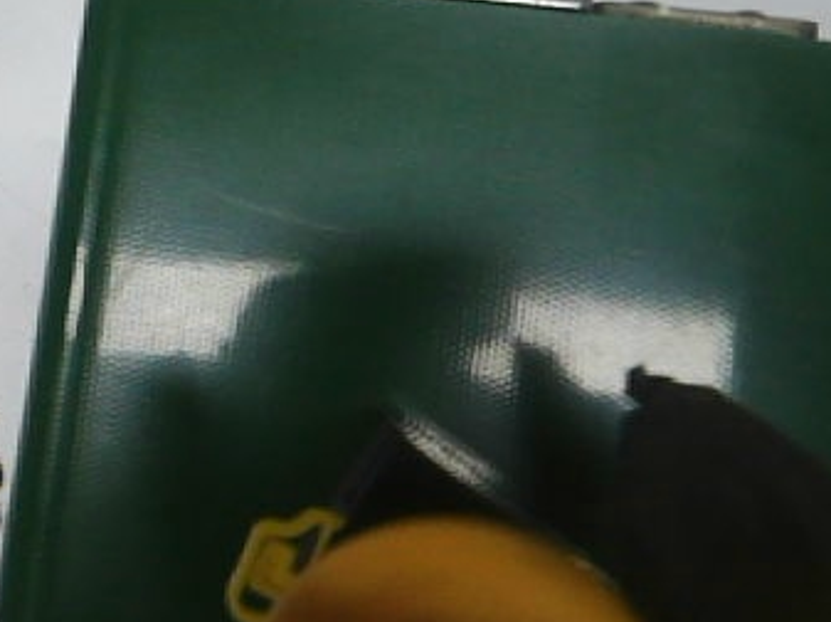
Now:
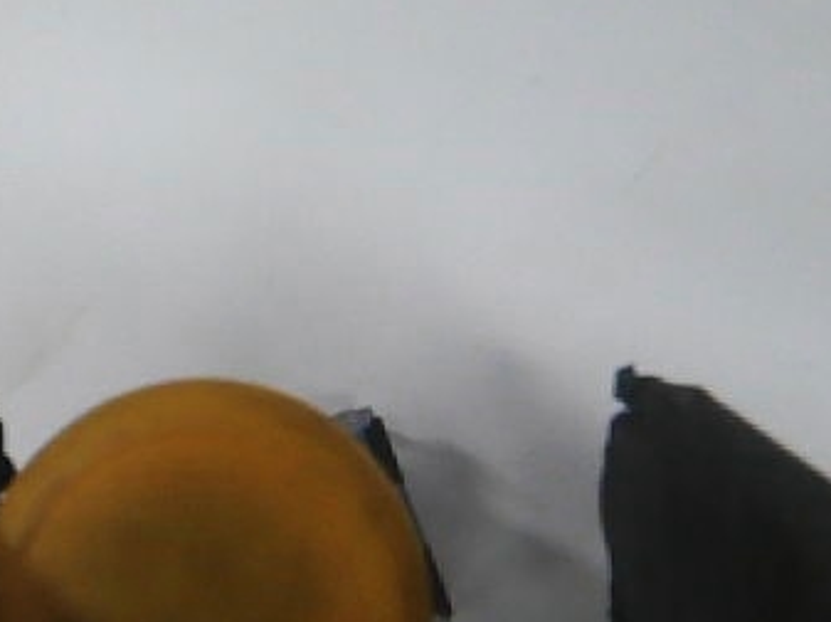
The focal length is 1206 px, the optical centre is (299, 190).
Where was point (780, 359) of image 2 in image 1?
out of view
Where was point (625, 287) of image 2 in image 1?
out of view
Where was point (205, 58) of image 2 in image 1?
out of view
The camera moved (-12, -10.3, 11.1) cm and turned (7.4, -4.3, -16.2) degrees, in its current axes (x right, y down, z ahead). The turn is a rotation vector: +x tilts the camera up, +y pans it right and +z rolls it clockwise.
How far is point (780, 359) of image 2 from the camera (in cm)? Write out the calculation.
In image 1: out of view, so can't triangulate
Estimated depth ≈ 17.3 cm
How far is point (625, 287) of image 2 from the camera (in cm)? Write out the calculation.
In image 1: out of view, so can't triangulate
Estimated depth ≈ 17.7 cm
